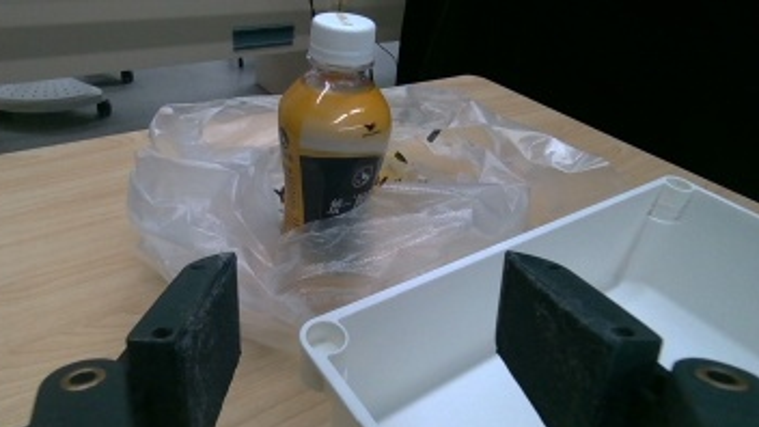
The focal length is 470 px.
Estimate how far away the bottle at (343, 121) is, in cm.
23.1
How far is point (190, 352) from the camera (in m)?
0.07
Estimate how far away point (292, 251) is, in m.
0.21
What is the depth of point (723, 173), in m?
1.06
